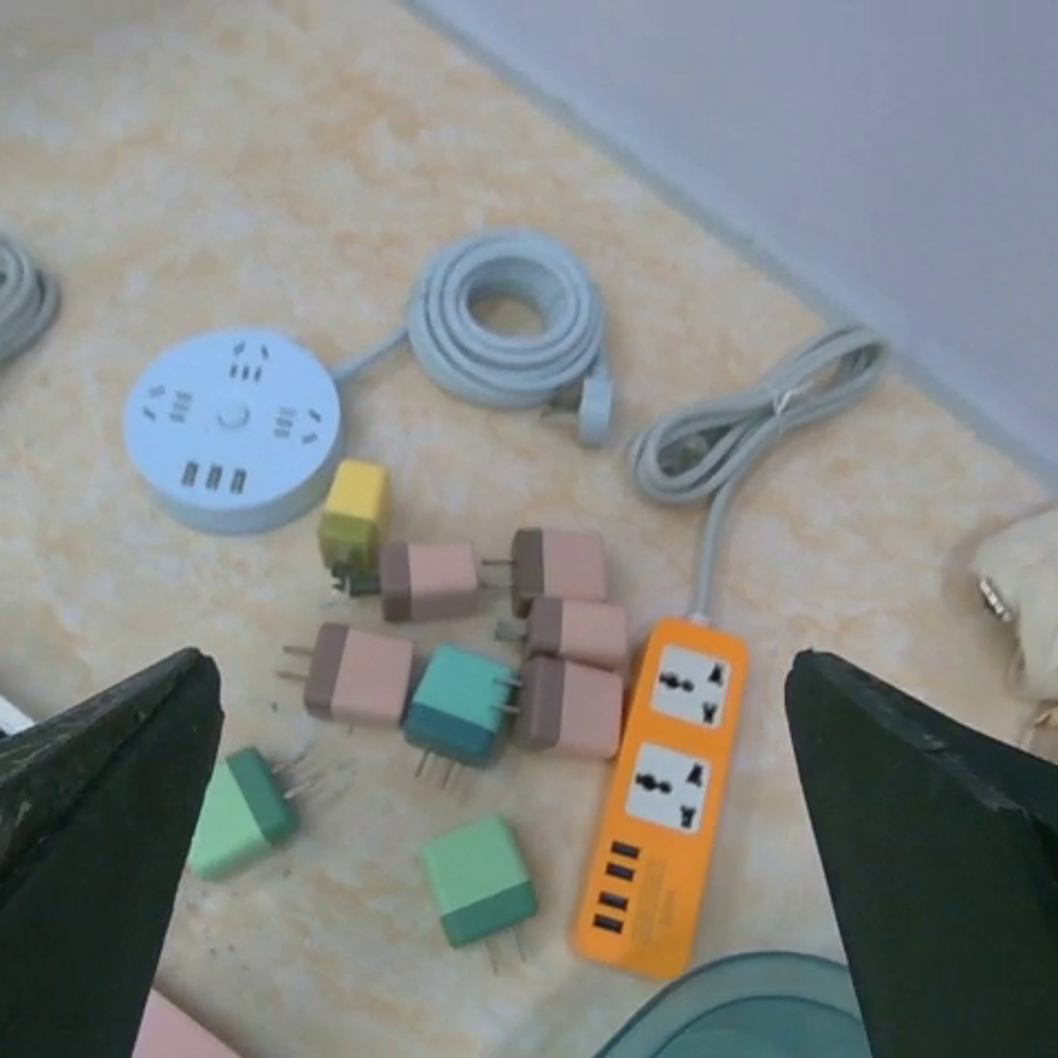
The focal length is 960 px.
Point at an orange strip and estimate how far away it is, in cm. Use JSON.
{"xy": [660, 794], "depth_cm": 42.7}
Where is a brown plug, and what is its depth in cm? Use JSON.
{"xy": [571, 706], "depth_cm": 43.7}
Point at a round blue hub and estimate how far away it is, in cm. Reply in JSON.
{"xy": [232, 428], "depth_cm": 48.2}
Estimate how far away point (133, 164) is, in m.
0.586
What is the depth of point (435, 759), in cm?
45.2
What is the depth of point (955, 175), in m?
0.516
